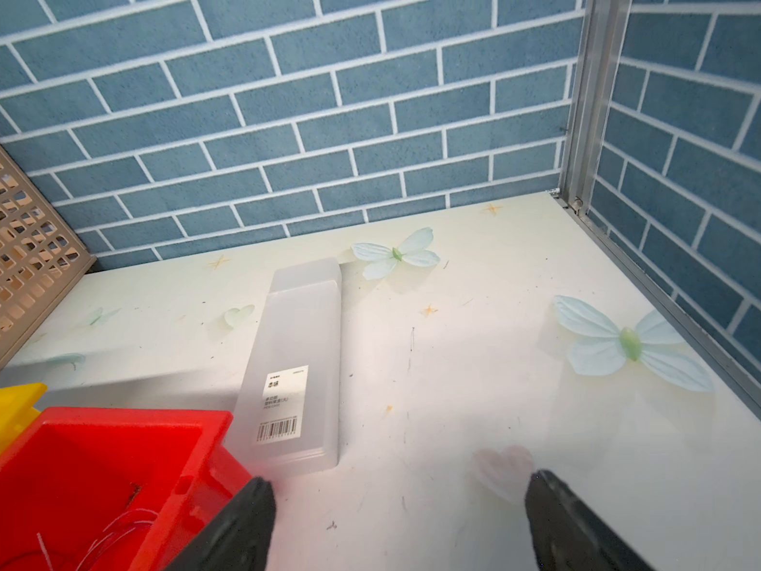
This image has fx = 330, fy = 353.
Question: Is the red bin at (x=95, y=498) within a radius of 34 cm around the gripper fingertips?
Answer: yep

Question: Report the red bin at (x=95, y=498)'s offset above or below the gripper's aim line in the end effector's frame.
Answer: down 9.9 cm

